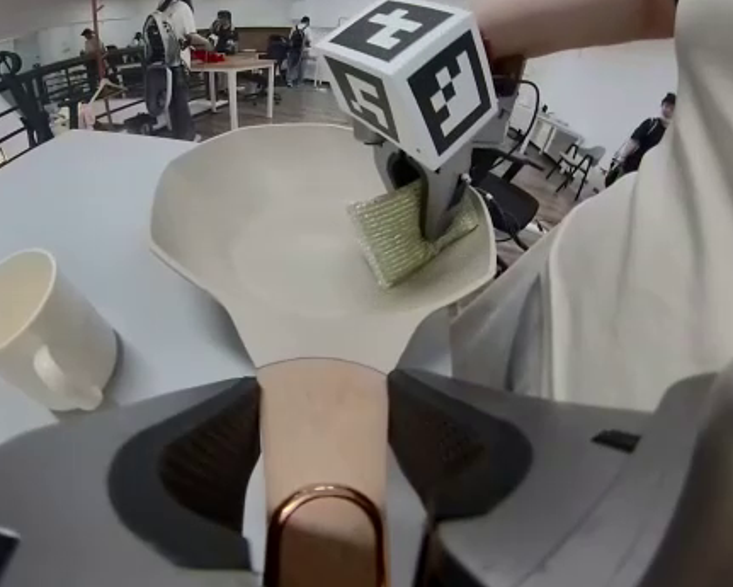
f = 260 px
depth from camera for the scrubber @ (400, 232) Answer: 25.0 centimeters
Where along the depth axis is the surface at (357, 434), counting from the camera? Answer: 10.4 centimeters
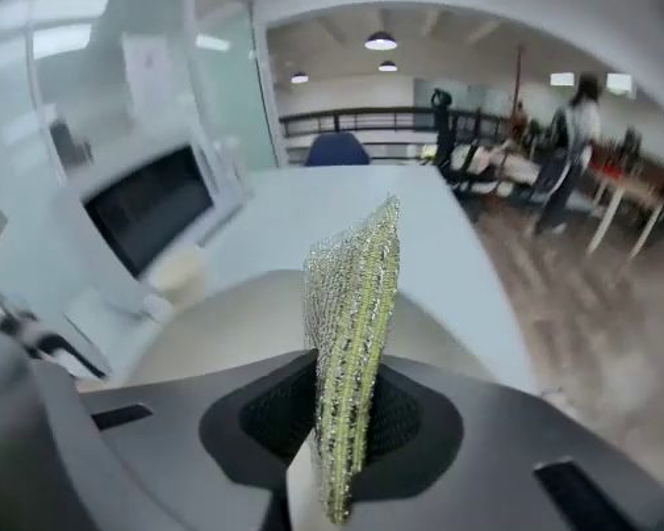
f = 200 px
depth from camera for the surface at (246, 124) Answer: 154.1 centimeters
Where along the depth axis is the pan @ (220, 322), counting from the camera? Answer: 19.7 centimeters
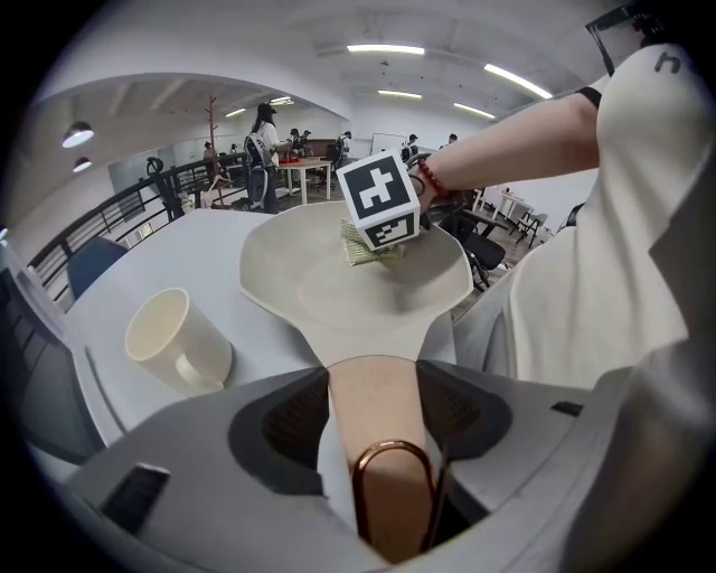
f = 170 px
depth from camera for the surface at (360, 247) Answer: 32.3 centimeters
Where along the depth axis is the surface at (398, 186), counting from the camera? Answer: 14.8 centimeters
